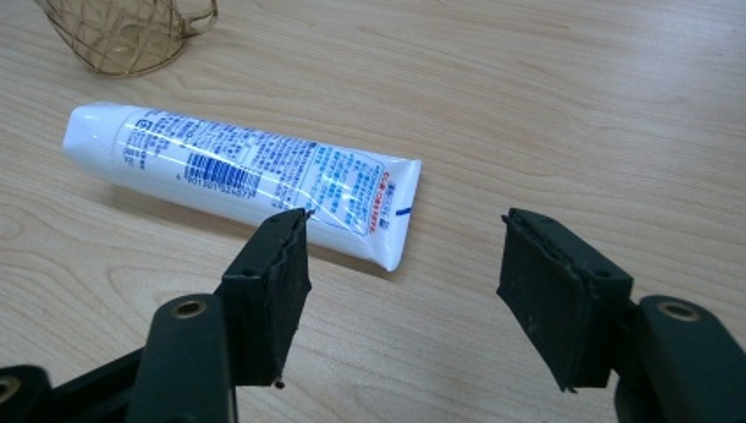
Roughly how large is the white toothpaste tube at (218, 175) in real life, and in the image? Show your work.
Real size ≈ 15.3 cm
Edges: (63, 142), (409, 216)
Size in pixels = √((409 − 63)² + (216 − 142)²) = 354 px
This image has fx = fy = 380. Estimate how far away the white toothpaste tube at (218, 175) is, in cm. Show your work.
Distance from the camera = focal length × real size / size in pixels = 380 × 15.3 / 354 = 16.4 cm
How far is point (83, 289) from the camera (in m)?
0.159
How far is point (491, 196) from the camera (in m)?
0.186
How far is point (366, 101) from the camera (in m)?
0.229
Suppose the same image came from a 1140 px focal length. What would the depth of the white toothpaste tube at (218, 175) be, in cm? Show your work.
Distance from the camera = focal length × real size / size in pixels = 1140 × 15.3 / 354 = 49.3 cm
